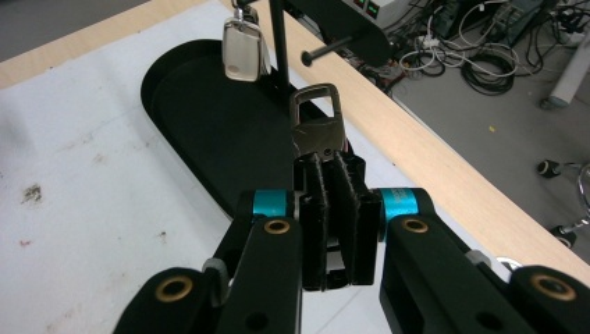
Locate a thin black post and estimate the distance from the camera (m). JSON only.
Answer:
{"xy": [277, 41], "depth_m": 0.285}

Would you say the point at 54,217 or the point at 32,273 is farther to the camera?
the point at 54,217

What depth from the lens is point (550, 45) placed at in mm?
1362

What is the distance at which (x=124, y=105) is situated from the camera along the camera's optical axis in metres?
0.38

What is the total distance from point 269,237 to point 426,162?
0.34 metres

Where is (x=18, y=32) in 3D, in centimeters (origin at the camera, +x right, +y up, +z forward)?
(-123.6, 60.6, 135.1)

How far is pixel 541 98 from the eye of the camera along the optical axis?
1218 millimetres

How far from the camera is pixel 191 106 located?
378mm

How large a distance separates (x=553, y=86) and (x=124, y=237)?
1.61 metres

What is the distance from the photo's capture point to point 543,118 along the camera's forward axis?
116.8 cm

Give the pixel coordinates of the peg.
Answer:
[327, 46]

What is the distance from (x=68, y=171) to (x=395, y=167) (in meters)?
0.37

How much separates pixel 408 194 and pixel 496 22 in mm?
1607

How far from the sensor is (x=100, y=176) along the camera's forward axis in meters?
0.33

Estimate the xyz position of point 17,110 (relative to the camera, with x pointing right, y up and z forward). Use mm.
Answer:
(-345, 71, 374)

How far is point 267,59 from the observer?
0.35 metres

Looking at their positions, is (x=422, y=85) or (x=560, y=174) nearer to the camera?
(x=560, y=174)

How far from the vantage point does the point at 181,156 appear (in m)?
0.33

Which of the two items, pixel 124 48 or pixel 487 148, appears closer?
pixel 124 48
